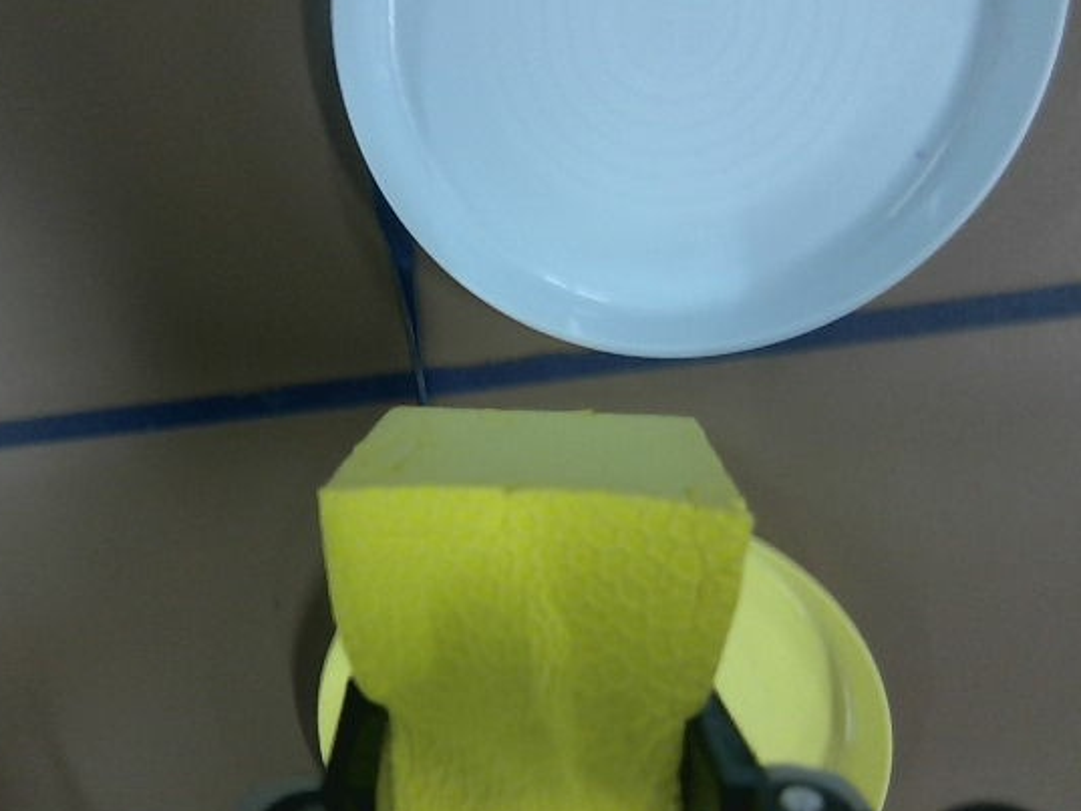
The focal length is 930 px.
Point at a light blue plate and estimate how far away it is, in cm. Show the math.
Pixel: (695, 107)
Edges: (359, 151), (1015, 151)
Apparent size = 1015 - 359 = 656 px
Physical size ≈ 18.3 cm
Depth = focal length · physical size / apparent size = 930 · 18.3 / 656 = 25.9 cm
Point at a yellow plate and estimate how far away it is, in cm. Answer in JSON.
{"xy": [804, 677], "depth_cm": 31.2}
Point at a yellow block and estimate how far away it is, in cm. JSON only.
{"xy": [534, 608], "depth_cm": 13.6}
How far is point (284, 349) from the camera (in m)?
0.31
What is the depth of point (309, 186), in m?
0.29
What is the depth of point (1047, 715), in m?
0.31
